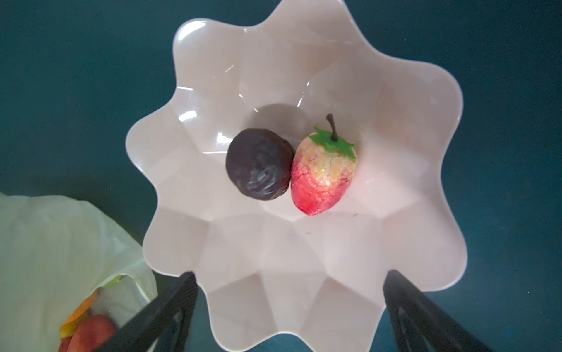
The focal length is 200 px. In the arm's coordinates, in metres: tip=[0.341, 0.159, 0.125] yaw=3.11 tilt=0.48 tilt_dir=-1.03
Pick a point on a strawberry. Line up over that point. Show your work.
Strawberry: at (322, 177)
Going straight down, the gripper lands at: (309, 224)
Error right in the picture ≈ 0.013 m
Error up in the picture ≈ 0.045 m
Picture right, in the arm's axes = (cos(yaw), sin(yaw)) = (cos(3.11), sin(3.11)) = (-1.000, 0.032)
Picture up, in the arm's axes = (-sin(yaw), cos(yaw)) = (-0.032, -1.000)
Move = error right * picture right + error up * picture up = 0.013 * (-1.000, 0.032) + 0.045 * (-0.032, -1.000) = (-0.014, -0.045) m
Goal = tip + move = (0.341, 0.159) + (-0.014, -0.045) = (0.327, 0.114) m
Distance to move = sqrt((-0.014)^2 + (-0.045)^2) = 0.047 m
Lined up already (within 0.02 m)? 0.047 >= 0.02, so no
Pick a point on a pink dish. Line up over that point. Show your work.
Pink dish: at (304, 274)
Going straight down, the gripper lands at: (309, 224)
Error right in the picture ≈ -0.003 m
Error up in the picture ≈ -0.039 m
Picture right, in the arm's axes = (cos(yaw), sin(yaw)) = (cos(3.11), sin(3.11)) = (-1.000, 0.032)
Picture up, in the arm's axes = (-sin(yaw), cos(yaw)) = (-0.032, -1.000)
Move = error right * picture right + error up * picture up = -0.003 * (-1.000, 0.032) + (-0.039) * (-0.032, -1.000) = (0.004, 0.039) m
Goal = tip + move = (0.341, 0.159) + (0.004, 0.039) = (0.345, 0.198) m
Distance to move = sqrt(0.004^2 + 0.039^2) = 0.039 m
Lined up already (within 0.02 m)? 0.039 >= 0.02, so no
